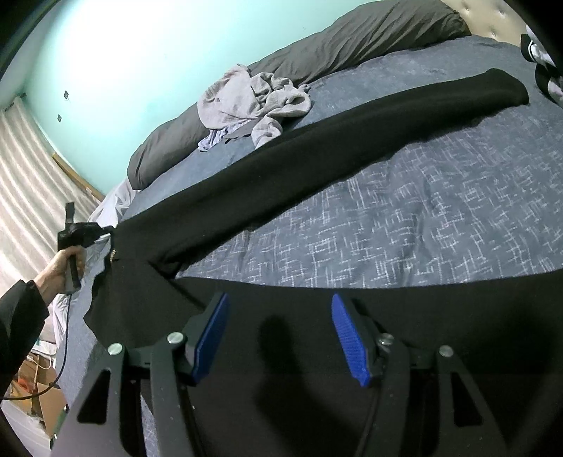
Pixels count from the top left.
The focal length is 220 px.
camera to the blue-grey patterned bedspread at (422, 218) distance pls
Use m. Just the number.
0.135
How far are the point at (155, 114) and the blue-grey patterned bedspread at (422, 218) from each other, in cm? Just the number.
146.5
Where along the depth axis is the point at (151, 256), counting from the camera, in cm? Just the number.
25.7
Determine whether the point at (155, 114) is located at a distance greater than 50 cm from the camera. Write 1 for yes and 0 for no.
1
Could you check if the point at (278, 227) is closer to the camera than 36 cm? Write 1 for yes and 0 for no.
1
